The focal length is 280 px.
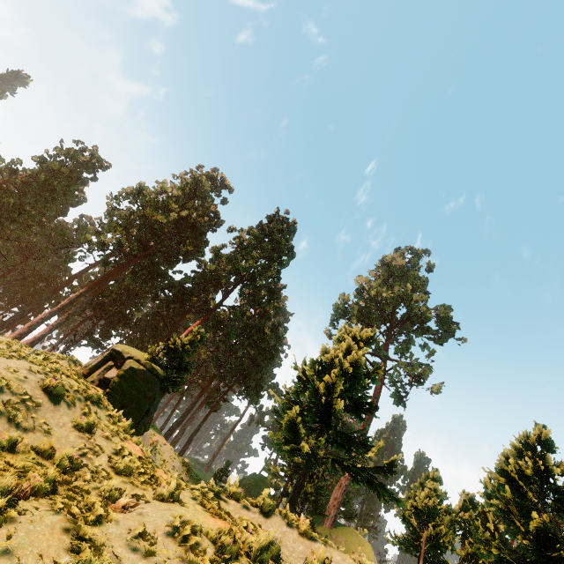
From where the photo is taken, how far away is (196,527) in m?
5.76

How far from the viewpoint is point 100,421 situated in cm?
930

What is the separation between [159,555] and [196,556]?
0.66 meters

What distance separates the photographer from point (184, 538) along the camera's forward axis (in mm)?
5277

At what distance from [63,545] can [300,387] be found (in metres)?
11.7

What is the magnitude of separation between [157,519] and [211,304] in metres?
36.0

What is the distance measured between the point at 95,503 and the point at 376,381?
41.8 feet

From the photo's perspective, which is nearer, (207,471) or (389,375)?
(389,375)

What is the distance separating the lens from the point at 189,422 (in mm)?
53906

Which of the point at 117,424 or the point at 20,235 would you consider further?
the point at 20,235

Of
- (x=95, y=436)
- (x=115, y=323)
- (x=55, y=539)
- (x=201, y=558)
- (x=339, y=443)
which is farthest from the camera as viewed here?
(x=115, y=323)

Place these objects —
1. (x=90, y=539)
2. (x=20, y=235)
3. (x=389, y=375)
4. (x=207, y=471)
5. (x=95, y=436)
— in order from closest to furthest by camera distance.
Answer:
(x=90, y=539) < (x=95, y=436) < (x=389, y=375) < (x=20, y=235) < (x=207, y=471)

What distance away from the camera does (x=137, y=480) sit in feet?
23.9

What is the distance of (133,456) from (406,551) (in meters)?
16.5

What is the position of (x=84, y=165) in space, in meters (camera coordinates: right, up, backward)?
(-35.60, 21.01, -50.75)

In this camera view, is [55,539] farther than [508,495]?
No

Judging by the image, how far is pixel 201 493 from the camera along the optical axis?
812 centimetres

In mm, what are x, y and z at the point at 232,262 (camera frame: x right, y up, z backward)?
(-5904, 2351, -33438)

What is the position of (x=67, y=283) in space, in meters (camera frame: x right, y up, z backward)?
(-34.74, -0.21, -45.66)

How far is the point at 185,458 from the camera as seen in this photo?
60.4 metres

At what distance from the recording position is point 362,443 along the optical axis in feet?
45.1

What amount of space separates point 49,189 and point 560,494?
6285cm

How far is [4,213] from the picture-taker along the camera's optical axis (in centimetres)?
4328
